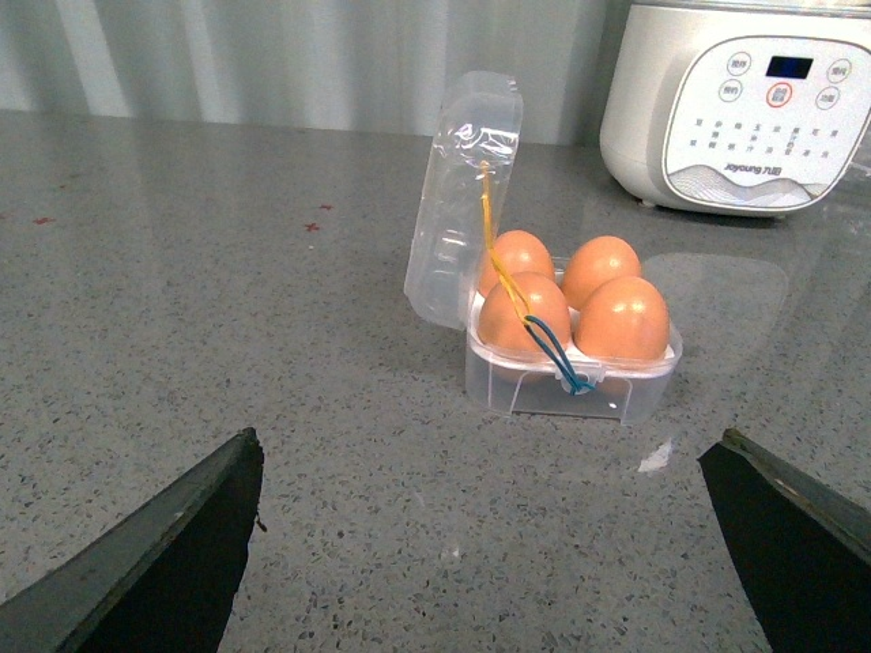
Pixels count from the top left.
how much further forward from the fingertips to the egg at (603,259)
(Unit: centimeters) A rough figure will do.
Approximately 18 centimeters.
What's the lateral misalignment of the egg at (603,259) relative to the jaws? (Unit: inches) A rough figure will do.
Right: 3 inches.
